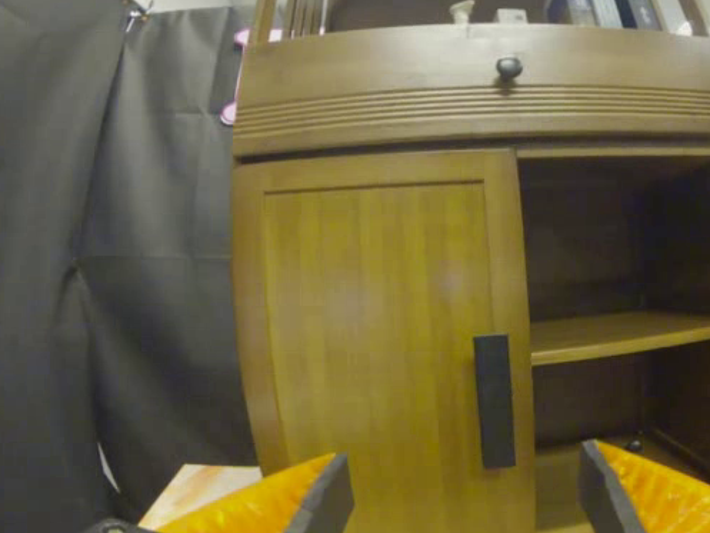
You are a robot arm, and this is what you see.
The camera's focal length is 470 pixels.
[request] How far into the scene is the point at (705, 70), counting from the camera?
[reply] 37.6 cm
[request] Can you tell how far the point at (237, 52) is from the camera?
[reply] 118.1 cm
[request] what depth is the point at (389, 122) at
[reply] 44.0 cm
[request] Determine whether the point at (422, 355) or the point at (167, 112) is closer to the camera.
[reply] the point at (422, 355)
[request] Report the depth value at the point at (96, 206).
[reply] 101.2 cm
